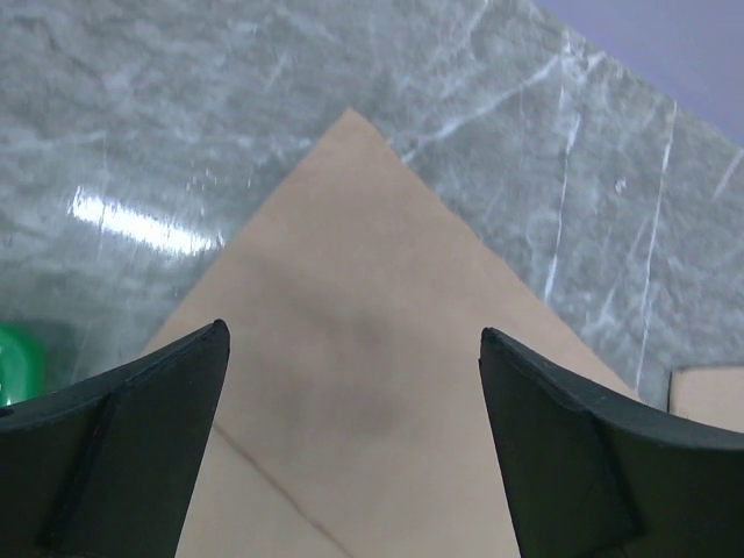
Operator: Is the tan cloth @ 355,293 still farther away than 48 mm along the line the tool tip is pointing? Answer yes or no.
Robot: yes
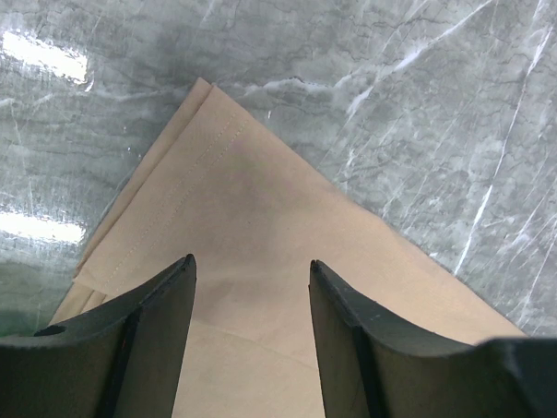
Operator: Is the tan cloth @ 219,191 still farther away than 30 mm along the line the tool tip is pointing? Answer yes or no.
Robot: yes
